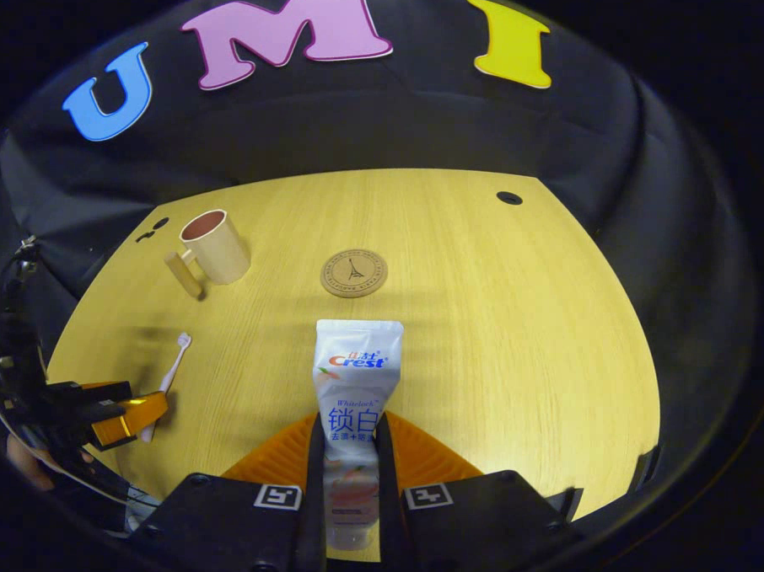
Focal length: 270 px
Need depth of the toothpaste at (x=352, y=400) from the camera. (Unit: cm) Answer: The depth is 11.9 cm.
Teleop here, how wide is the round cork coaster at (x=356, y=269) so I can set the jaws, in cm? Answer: I'd put it at 9.2 cm.
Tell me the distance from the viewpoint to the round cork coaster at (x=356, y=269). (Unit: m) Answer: Maybe 0.379 m.
